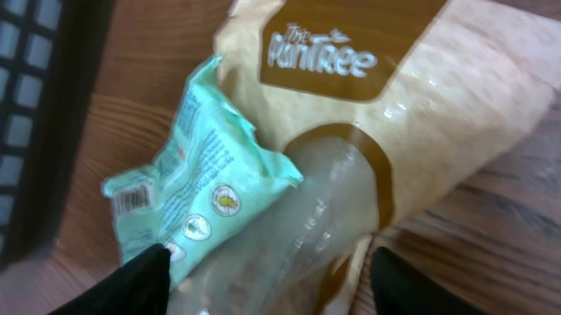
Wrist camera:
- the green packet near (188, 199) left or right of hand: Left
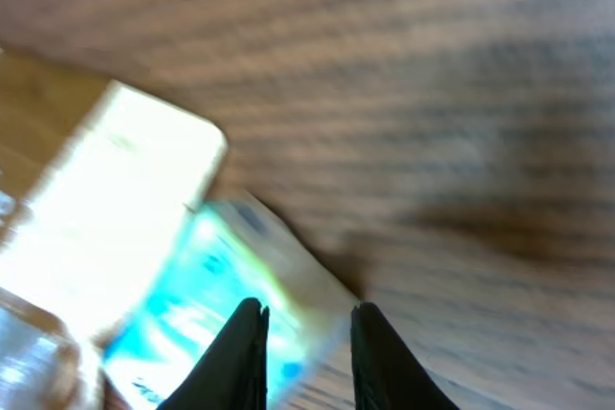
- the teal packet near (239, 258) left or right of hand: Left
